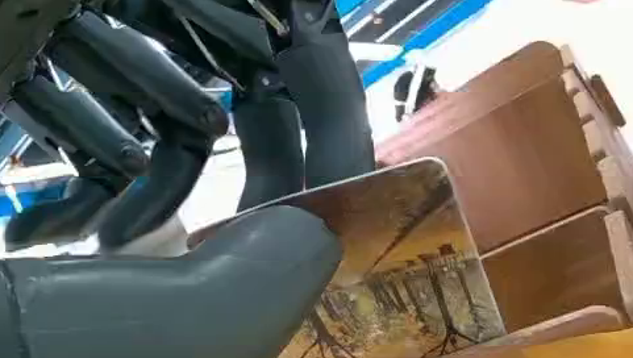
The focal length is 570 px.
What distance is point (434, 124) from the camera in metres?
0.270

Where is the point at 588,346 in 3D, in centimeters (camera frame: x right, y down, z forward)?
(5.2, 3.2, 10.8)

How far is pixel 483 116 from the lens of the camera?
0.260 m

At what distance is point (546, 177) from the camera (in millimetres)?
248

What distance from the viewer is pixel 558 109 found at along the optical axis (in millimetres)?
246

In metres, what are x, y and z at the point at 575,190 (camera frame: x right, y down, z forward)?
(0.110, 0.005, 0.244)

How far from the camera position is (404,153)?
27.5cm

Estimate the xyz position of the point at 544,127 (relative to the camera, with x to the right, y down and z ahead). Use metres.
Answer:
(0.098, -0.022, 0.248)

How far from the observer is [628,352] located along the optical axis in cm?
10.5

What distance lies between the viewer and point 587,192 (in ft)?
0.792

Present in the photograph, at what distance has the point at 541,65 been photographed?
0.817 feet

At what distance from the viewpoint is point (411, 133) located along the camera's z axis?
0.275 meters
